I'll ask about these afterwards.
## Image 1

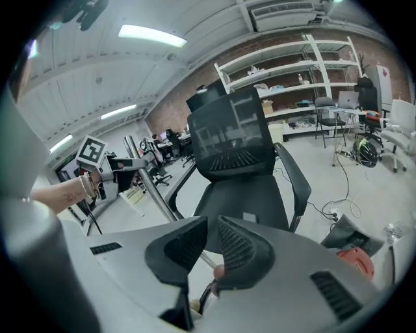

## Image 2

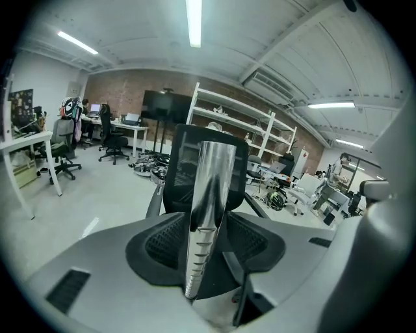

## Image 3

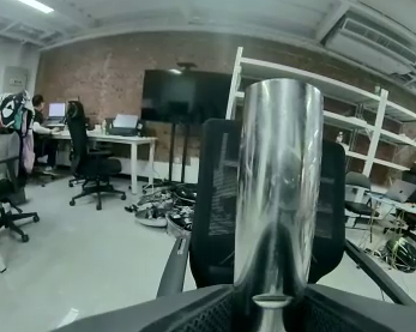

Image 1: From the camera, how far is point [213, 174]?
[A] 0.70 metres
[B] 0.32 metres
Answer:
A
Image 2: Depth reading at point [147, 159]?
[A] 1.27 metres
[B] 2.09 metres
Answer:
B
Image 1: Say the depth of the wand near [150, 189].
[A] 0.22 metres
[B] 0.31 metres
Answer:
B
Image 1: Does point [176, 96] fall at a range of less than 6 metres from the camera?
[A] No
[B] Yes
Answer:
B
